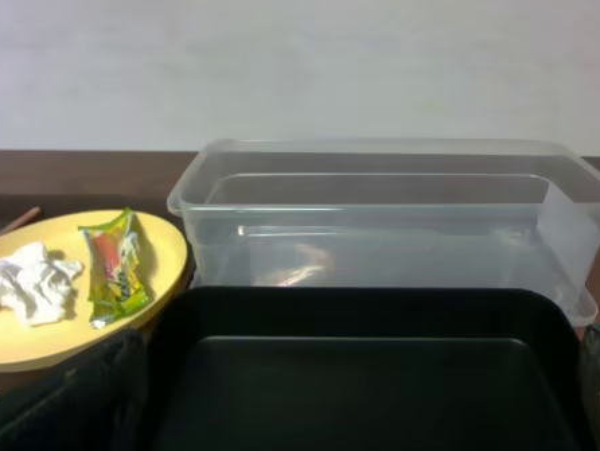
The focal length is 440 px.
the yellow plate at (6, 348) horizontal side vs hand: left
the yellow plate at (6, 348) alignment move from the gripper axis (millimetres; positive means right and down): [-243, 142]
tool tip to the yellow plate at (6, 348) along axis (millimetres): 159
